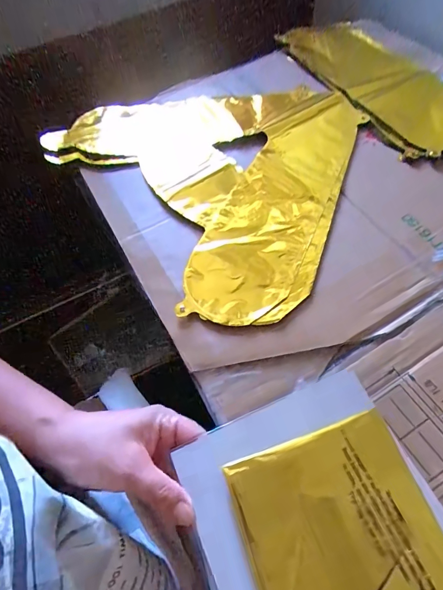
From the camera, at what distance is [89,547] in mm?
218

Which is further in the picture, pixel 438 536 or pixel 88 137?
pixel 88 137

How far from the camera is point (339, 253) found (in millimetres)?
366

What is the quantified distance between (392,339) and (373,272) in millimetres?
72

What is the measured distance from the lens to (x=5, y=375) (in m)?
0.288

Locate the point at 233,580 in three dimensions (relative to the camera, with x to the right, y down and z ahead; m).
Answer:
(0.008, 0.187, 0.229)

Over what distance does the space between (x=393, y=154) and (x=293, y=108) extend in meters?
0.155

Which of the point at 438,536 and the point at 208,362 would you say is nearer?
the point at 438,536

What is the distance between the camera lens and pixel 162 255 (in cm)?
38.8

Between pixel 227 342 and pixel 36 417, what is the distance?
16.5 cm

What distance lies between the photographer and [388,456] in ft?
0.866

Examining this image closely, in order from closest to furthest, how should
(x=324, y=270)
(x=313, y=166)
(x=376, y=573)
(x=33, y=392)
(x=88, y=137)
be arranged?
1. (x=376, y=573)
2. (x=33, y=392)
3. (x=324, y=270)
4. (x=313, y=166)
5. (x=88, y=137)

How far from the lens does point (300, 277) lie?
1.159 feet

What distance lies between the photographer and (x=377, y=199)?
1.327 feet

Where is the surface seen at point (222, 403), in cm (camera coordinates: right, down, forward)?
(0.1, 9.4, 30.3)

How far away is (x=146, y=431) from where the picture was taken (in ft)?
0.857

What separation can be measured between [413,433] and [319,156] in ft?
1.092

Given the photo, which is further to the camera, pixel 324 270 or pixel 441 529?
pixel 324 270

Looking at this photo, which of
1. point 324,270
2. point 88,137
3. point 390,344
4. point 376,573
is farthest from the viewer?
point 88,137

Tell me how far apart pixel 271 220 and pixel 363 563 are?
30.5 centimetres

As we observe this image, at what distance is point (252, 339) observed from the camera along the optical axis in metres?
0.325

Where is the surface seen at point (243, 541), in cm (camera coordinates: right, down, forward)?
(1.5, 16.7, 23.8)

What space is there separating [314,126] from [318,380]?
0.354 metres
